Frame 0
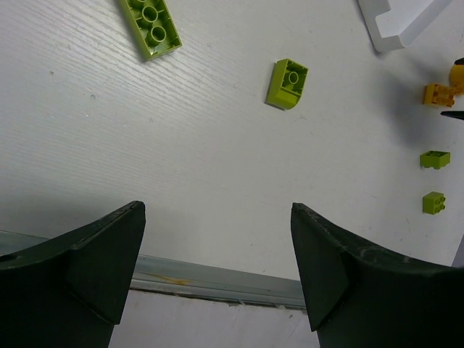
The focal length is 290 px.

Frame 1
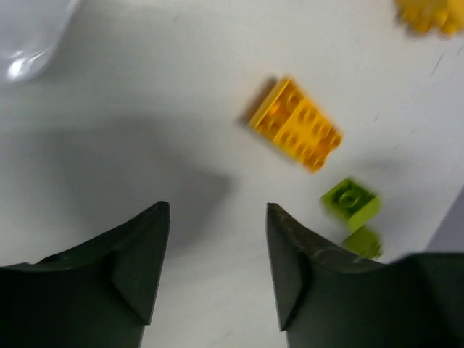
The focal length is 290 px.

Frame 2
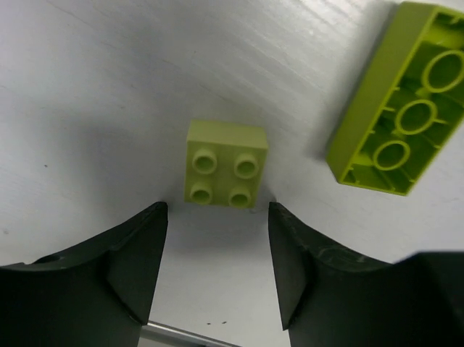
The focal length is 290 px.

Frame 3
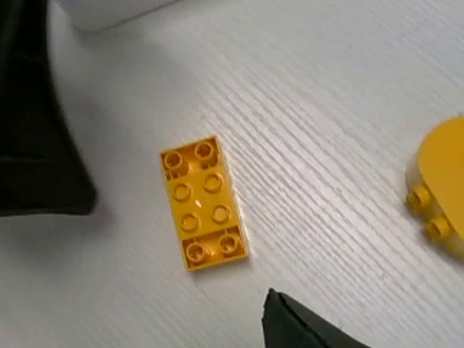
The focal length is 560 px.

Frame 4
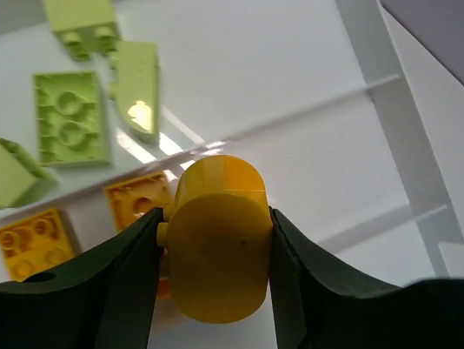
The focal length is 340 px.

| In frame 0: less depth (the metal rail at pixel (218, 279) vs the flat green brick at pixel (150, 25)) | the flat green brick |
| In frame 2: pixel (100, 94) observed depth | 115 millimeters |
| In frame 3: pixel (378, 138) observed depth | 297 millimeters |
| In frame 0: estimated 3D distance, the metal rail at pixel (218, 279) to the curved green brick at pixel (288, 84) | 245 millimeters |
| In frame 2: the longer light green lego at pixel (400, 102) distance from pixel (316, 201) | 64 millimeters |
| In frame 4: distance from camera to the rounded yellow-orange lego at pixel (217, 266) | 122 millimeters |
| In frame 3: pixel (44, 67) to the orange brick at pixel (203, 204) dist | 105 millimeters |
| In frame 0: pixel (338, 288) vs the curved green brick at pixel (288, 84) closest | pixel (338, 288) |
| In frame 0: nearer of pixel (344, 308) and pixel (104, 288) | pixel (344, 308) |
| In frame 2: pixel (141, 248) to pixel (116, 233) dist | 12 millimeters |
